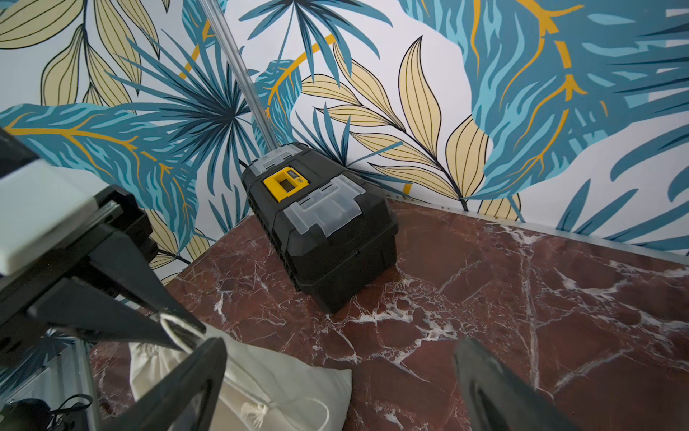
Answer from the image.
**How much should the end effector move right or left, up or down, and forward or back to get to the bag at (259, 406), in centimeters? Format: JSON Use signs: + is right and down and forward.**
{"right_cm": -6.3, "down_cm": 12.4, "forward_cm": 4.3}

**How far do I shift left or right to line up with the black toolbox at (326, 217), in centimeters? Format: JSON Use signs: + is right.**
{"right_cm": -2.2}

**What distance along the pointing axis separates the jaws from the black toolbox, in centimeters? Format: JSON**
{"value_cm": 27.6}

